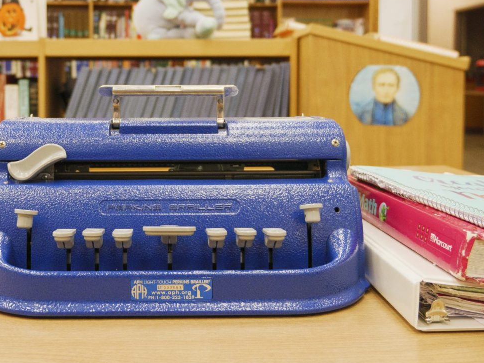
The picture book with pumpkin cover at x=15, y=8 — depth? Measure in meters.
2.42 m
